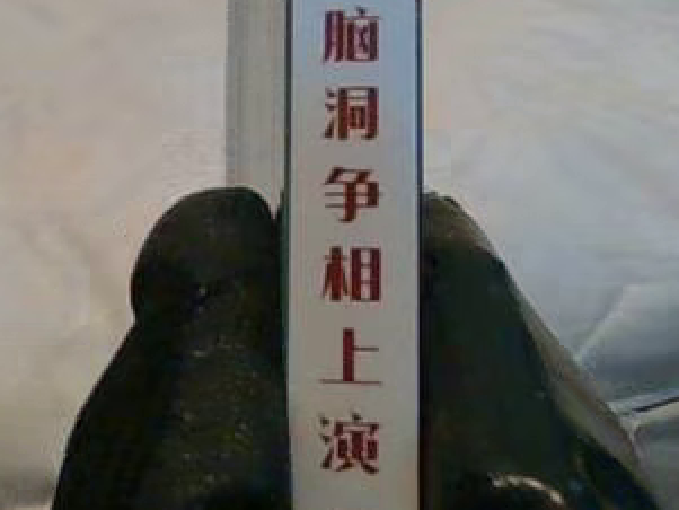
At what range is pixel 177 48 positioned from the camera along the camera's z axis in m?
0.572

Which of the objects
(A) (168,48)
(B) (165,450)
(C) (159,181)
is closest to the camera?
(B) (165,450)

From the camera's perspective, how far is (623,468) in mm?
64

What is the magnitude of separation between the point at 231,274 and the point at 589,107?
47.6 centimetres

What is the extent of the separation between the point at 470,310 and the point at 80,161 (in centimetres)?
44.2

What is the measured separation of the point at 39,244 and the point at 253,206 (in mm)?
384

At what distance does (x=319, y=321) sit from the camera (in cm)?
6.7

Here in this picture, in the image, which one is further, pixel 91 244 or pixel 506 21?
pixel 506 21

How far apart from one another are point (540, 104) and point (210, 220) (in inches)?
18.26

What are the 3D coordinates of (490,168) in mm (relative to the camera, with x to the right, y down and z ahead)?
(77, -44, 486)

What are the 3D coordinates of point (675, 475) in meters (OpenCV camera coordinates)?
(0.172, 0.113, 0.511)

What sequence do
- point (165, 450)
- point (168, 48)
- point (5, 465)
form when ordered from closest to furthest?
point (165, 450) → point (5, 465) → point (168, 48)

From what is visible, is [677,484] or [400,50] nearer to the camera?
[400,50]

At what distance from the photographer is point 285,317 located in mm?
67

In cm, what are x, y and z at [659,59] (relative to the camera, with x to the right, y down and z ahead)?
(18.5, -11.3, 55.1)

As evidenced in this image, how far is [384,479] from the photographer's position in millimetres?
66

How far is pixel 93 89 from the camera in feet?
1.760

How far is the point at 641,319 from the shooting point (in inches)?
17.97

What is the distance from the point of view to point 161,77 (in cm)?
54.5

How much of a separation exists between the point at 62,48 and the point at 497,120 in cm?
27.7

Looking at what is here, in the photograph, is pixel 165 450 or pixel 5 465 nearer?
pixel 165 450

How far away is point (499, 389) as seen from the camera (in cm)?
6.4

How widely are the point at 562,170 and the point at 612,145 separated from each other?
0.035 meters
